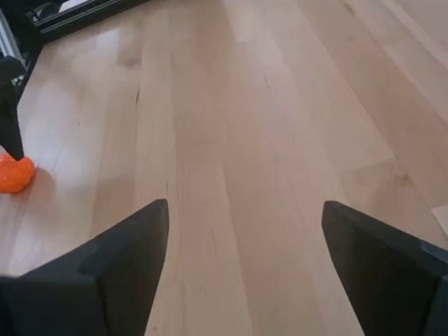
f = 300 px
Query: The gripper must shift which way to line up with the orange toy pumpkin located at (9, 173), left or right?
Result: left
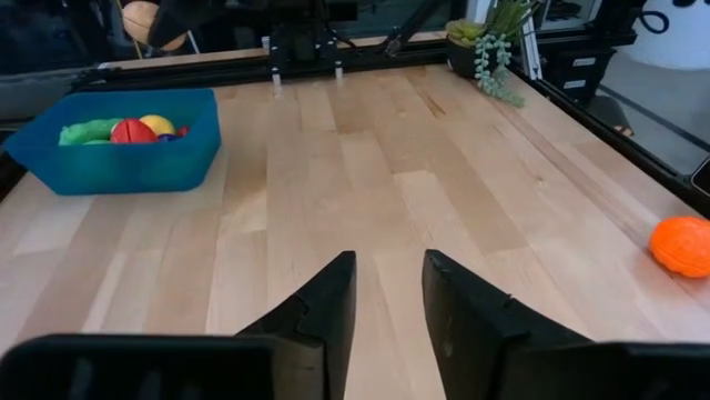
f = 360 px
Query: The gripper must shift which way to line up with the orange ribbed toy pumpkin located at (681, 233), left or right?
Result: right
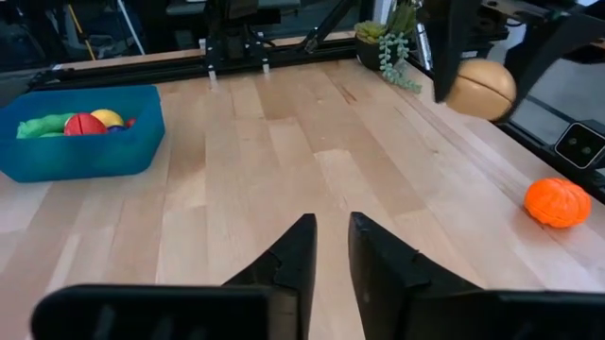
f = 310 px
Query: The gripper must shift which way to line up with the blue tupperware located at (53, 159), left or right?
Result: left
